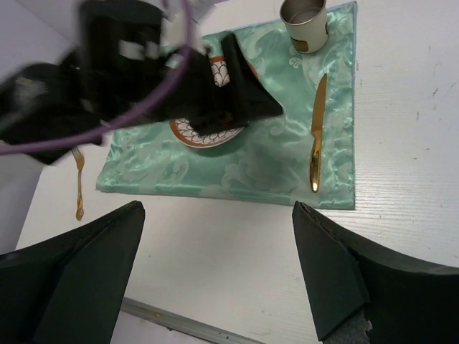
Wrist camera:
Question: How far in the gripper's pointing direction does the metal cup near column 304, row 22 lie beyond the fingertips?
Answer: 41.1 centimeters

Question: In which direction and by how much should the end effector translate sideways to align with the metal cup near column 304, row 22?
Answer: Right by 12.8 centimeters

